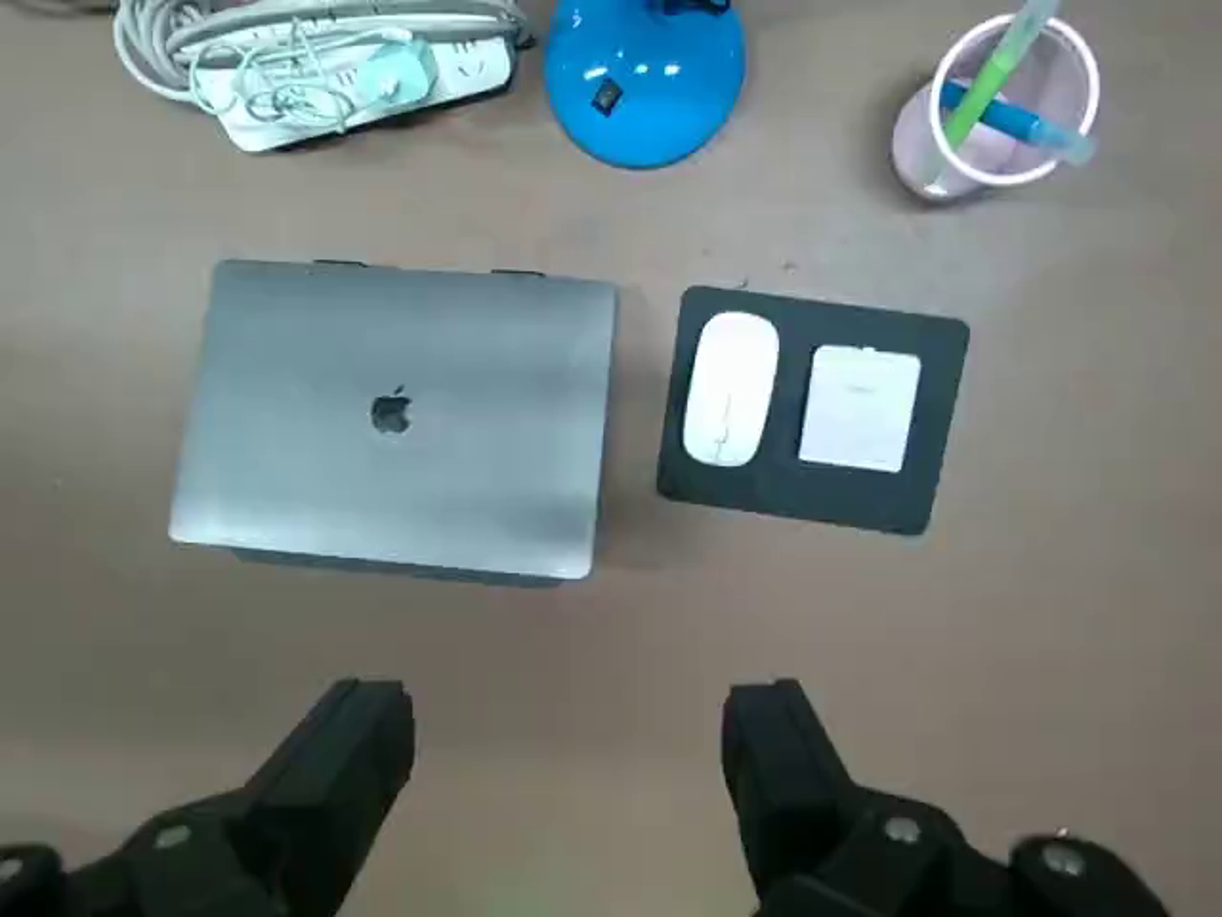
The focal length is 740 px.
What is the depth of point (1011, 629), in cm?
56.5
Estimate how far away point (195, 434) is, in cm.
53.5
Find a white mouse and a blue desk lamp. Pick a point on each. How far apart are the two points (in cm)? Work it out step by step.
White mouse: pixel (739, 344), depth ≈ 52.2 cm
Blue desk lamp: pixel (642, 75), depth ≈ 50.9 cm
Gap across the image ≈ 19.7 cm
Depth gap = 52.2 − 50.9 = 1.3 cm
Total distance = √(gap across the image² + depth gap²) = √(19.7² + 1.3²) = 19.7 cm
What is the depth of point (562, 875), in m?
0.655
